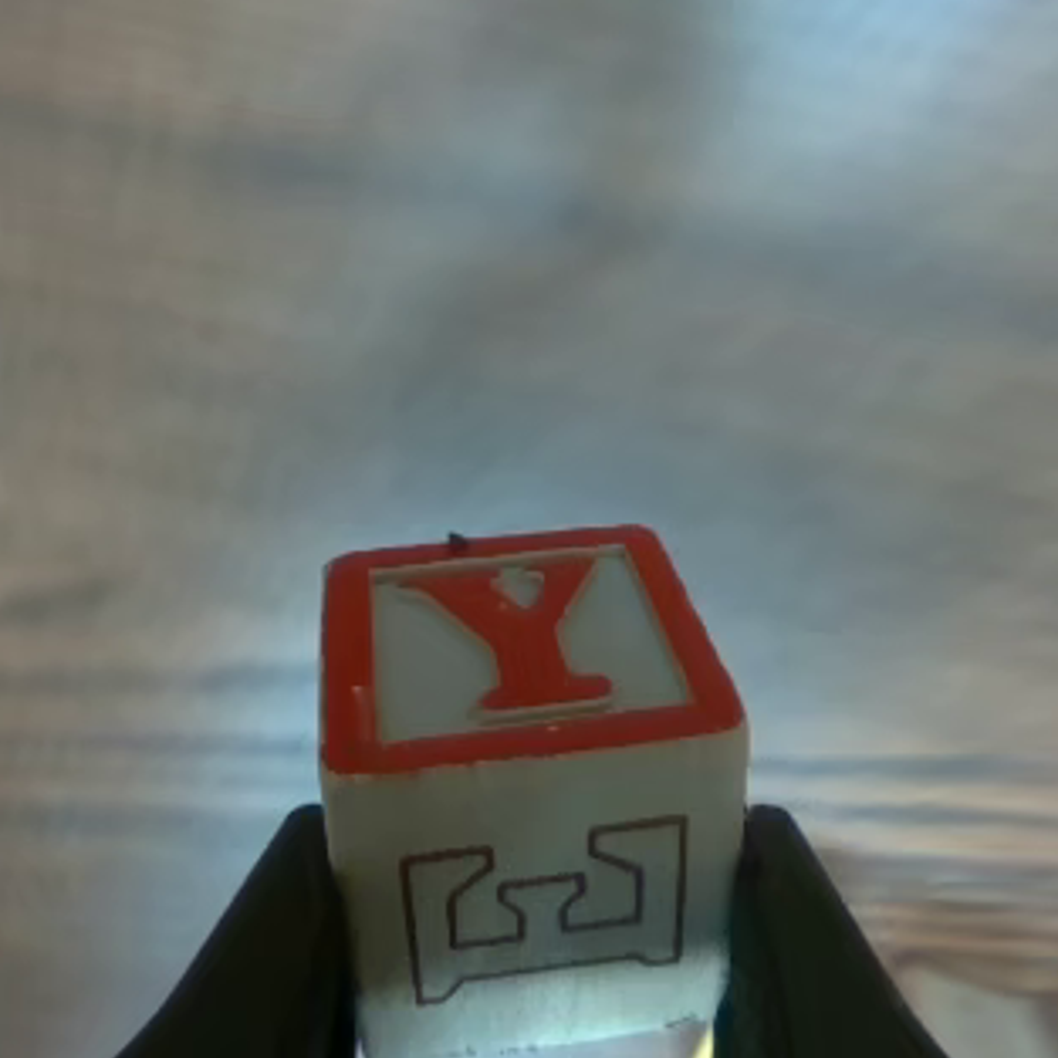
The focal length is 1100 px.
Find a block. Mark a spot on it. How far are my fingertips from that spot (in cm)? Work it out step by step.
Where the fingertips would meet: pixel (510, 875), depth ~ 9.5 cm
Block: pixel (535, 738), depth ~ 7.8 cm
Ahead = object depth - fingertip depth = 7.8 - 9.5 = -1.7 cm
Right of the fingertips ~ 0.2 cm
Down from the fingertips ~ -1.6 cm
Distance = sqrt(ahead**2 + right**2 + down**2) = sqrt((-1.7)**2 + 0.2**2 + (-1.6)**2) = 2.3 cm
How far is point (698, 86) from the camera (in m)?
0.177
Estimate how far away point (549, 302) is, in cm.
19.1
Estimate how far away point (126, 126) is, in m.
0.188
